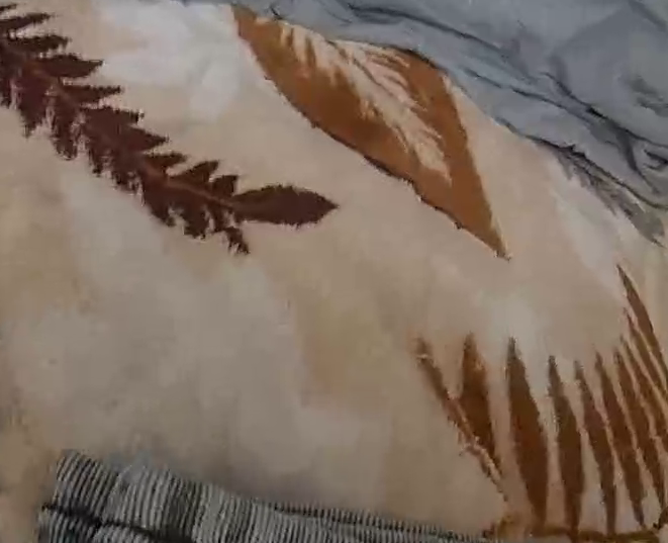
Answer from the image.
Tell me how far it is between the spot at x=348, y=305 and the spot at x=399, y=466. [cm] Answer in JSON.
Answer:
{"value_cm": 4.9}
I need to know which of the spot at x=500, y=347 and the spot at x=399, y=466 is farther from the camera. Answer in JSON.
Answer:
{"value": "spot at x=500, y=347"}
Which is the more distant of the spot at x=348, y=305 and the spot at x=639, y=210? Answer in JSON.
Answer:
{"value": "spot at x=639, y=210"}
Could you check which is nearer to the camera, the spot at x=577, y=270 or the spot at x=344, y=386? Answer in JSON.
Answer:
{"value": "spot at x=344, y=386"}
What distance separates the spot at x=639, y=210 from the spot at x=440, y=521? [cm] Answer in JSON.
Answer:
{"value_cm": 20.1}
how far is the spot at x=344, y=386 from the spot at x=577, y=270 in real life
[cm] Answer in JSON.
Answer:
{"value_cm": 11.8}
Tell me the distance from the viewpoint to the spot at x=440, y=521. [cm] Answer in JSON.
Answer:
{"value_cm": 14.6}
